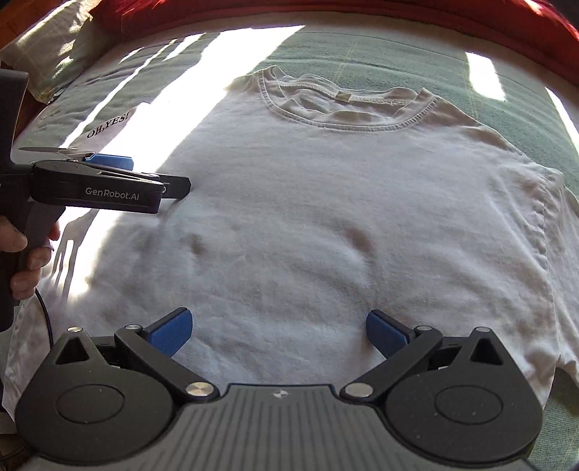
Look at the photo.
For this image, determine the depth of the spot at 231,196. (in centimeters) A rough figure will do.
Close to 20 cm.
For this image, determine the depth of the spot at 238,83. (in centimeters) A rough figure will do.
Close to 28 cm.
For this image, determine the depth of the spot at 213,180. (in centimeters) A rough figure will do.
Close to 21 cm.
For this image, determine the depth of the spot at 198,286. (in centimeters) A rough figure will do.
Close to 17 cm.
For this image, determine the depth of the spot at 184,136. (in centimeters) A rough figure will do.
Close to 25 cm.
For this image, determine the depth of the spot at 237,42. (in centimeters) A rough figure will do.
Close to 36 cm.
